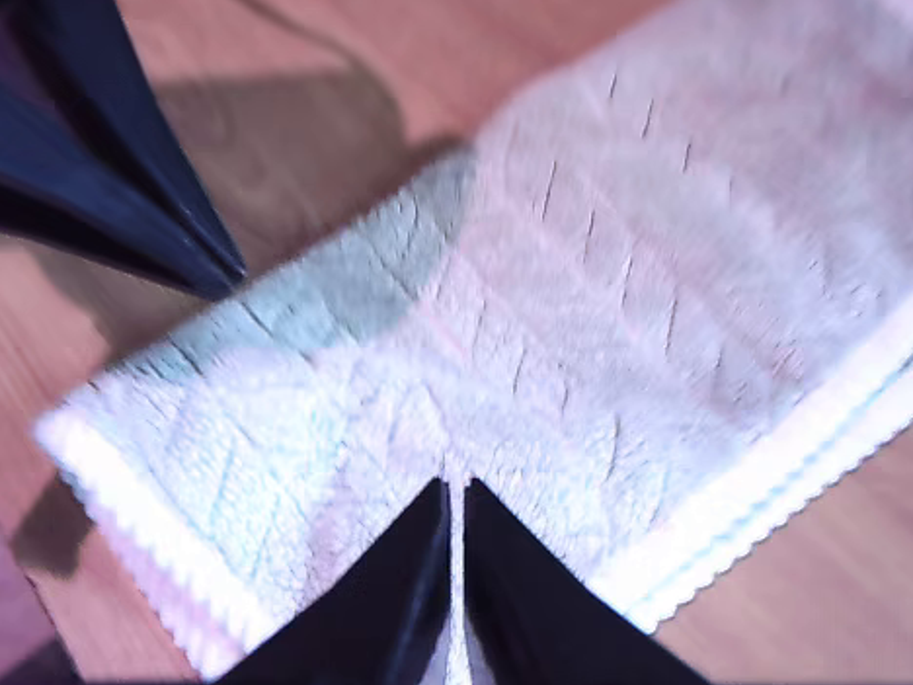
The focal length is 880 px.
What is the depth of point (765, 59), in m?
0.29
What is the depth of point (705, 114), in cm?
27.8
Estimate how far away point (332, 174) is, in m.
0.28
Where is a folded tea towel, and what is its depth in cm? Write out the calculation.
Location: (627, 260)
Edge pixels: (469, 149), (743, 555)
Apparent size = sqrt((743 - 469)^2 + (555 - 149)^2) = 490 px
Physical size ≈ 14.0 cm
Depth = focal length * physical size / apparent size = 880 * 14.0 / 490 = 25.1 cm
